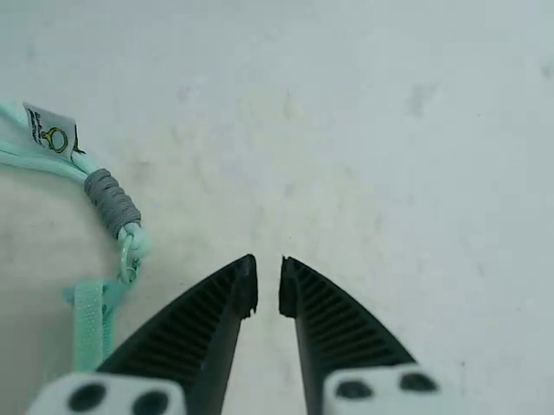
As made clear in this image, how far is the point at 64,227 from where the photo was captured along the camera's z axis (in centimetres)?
20.9

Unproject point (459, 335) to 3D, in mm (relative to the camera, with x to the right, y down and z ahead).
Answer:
(94, 69, 211)

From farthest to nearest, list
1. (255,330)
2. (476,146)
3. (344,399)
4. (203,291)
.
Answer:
(476,146) > (255,330) > (203,291) > (344,399)

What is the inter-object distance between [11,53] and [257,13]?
17.5 centimetres

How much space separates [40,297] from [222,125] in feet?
0.46

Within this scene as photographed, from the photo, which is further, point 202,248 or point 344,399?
point 202,248

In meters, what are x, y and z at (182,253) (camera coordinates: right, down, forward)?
(-0.055, 0.025, 0.211)

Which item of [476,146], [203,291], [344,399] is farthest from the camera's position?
[476,146]

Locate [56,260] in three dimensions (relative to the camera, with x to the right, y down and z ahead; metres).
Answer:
(-0.116, 0.027, 0.200)

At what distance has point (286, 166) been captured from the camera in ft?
0.80

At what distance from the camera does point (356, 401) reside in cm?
7.0

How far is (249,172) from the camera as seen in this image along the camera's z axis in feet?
0.79

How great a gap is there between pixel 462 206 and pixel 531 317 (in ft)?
0.24

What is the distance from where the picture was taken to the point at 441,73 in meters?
0.30

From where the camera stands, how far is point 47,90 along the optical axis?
0.25m

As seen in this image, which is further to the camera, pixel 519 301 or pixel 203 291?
pixel 519 301

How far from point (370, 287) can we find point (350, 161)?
0.08 m

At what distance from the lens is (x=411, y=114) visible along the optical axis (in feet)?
0.91

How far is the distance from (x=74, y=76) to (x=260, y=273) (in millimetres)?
180

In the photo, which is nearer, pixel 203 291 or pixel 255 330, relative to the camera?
pixel 203 291

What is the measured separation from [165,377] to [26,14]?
31.0 cm

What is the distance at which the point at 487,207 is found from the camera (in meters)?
0.25

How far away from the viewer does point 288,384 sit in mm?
190
